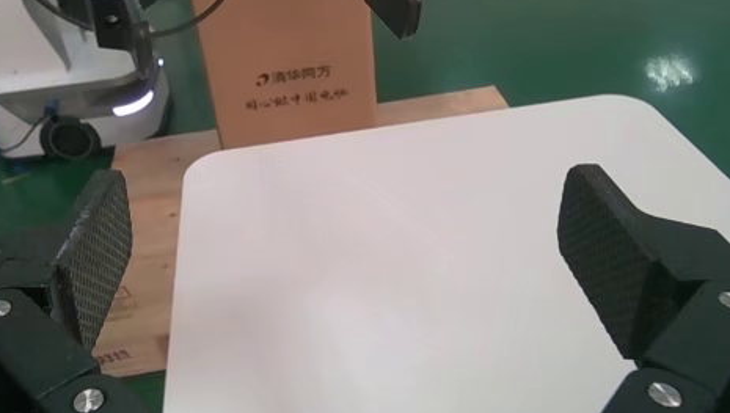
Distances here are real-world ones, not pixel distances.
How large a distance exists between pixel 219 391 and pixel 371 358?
125mm

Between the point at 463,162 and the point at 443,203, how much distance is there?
8.3 cm

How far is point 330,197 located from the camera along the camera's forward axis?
2.425ft

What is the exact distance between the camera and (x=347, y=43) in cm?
117.9

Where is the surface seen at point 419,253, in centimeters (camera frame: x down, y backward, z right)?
(4.4, -67.3, 5.1)

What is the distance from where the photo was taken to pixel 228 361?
22.24 inches

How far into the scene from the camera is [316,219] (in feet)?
2.33

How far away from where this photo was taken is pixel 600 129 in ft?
2.80

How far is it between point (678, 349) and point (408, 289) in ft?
1.79

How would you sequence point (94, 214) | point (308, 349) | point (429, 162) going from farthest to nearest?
point (429, 162)
point (308, 349)
point (94, 214)

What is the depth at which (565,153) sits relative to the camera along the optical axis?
2.658 ft

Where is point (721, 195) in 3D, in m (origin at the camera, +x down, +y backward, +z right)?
(-0.014, -0.750, 0.372)

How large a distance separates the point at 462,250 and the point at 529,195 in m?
0.12

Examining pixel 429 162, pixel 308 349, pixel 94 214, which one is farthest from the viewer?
pixel 429 162

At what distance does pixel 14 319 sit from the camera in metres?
0.09

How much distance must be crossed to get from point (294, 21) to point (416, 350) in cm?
71.7

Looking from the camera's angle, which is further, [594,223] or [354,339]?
[354,339]

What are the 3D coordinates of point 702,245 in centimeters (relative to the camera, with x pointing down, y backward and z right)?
(0.6, -11.9, 5.6)

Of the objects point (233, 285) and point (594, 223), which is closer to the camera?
point (594, 223)

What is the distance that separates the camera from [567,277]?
0.65 metres

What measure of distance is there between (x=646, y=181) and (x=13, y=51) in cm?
115.6

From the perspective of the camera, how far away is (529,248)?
682mm

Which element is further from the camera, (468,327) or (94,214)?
(468,327)
